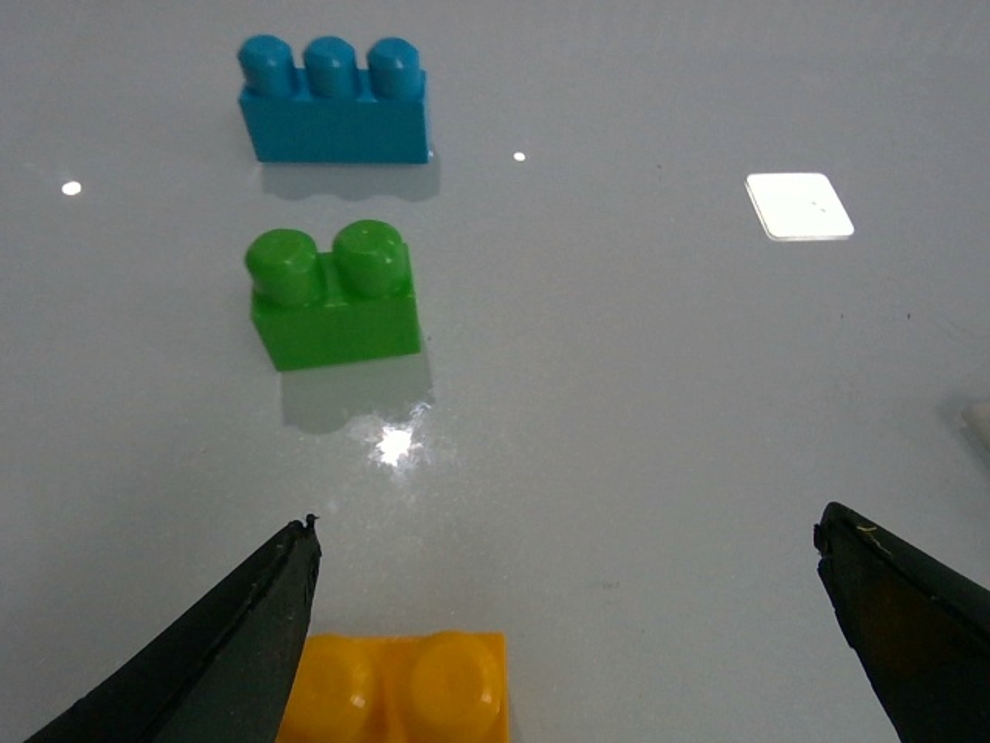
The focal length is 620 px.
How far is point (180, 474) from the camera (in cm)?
24.3
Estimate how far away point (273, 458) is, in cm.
24.8
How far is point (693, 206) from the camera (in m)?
0.343
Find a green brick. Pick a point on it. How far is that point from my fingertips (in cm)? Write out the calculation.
Where the fingertips would meet: at (548, 511), depth ≈ 10.2 cm
Green brick: at (337, 305), depth ≈ 24.0 cm
Forward = object depth − fingertip depth = 24.0 − 10.2 = 13.8 cm
Right of the fingertips ≈ -7.0 cm
Down from the fingertips ≈ -5.0 cm
Distance = √(forward² + right² + down²) = √(13.8² + (-7.0)² + (-5.0)²) = 16.3 cm
